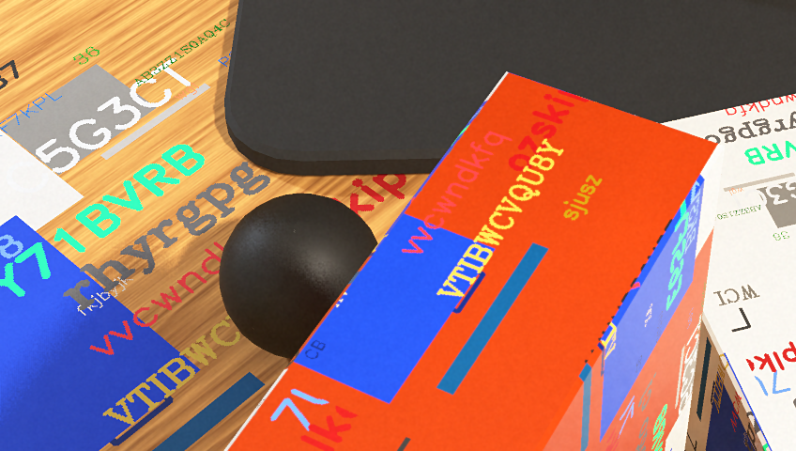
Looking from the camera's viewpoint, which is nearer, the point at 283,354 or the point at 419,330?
the point at 419,330

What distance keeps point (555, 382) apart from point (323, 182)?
0.25 meters

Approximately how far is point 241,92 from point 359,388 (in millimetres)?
270

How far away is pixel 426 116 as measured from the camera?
0.46 meters

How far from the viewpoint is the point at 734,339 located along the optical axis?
0.35 meters

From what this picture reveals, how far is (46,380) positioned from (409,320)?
222 millimetres

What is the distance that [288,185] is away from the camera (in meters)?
0.46

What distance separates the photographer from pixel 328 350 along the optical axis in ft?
0.72

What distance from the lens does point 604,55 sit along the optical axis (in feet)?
1.56

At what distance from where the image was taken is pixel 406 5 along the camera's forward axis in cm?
49.6

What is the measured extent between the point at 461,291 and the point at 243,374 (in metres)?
0.20

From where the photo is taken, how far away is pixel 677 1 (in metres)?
0.49

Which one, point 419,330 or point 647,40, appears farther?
point 647,40

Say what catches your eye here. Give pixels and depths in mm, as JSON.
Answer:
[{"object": "ball", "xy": [290, 267], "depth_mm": 389}]

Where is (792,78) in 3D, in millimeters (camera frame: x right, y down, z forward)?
(115, -43, 464)

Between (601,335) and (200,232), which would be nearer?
(601,335)

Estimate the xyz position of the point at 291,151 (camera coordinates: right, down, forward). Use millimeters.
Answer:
(-31, -21, 457)

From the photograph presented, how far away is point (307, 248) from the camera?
39.0 centimetres
